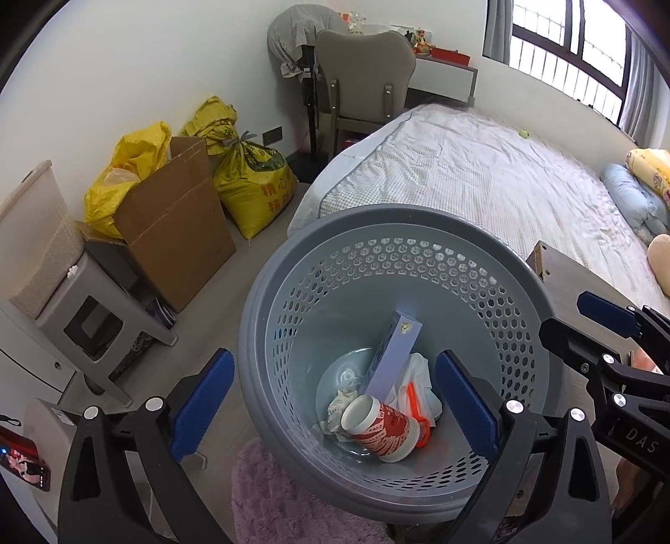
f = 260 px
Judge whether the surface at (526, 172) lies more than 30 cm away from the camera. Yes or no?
yes
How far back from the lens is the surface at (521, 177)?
about 57.7 cm
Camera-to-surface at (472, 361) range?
about 27.5 cm
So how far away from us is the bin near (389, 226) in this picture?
about 25.3 cm
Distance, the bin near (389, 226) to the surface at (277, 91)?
about 140.8 cm
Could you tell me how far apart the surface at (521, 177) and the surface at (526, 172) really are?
about 8.7 cm
